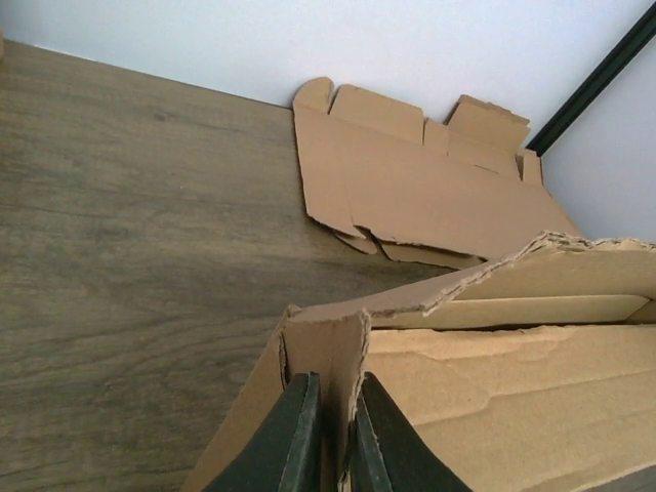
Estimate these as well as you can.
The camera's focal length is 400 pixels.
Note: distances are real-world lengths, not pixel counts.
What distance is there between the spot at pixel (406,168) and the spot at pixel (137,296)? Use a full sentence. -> The 3D distance between the spot at pixel (406,168) and the spot at pixel (137,296) comes to 0.443 m.
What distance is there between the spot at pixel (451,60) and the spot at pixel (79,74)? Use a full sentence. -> The 3D distance between the spot at pixel (451,60) and the spot at pixel (79,74) comes to 0.547 m.
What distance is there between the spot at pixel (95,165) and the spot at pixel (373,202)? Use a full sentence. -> The 3D distance between the spot at pixel (95,165) and the spot at pixel (373,202) comes to 0.311 m.
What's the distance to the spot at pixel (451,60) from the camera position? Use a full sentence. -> The spot at pixel (451,60) appears at a camera distance of 0.669 m.
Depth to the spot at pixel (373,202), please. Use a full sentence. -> The camera is separated from the spot at pixel (373,202) by 0.518 m.
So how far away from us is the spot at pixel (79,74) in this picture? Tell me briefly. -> The spot at pixel (79,74) sits 0.450 m from the camera.
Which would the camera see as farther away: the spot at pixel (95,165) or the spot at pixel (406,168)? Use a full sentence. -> Of the spot at pixel (95,165) and the spot at pixel (406,168), the one sitting further away is the spot at pixel (406,168).
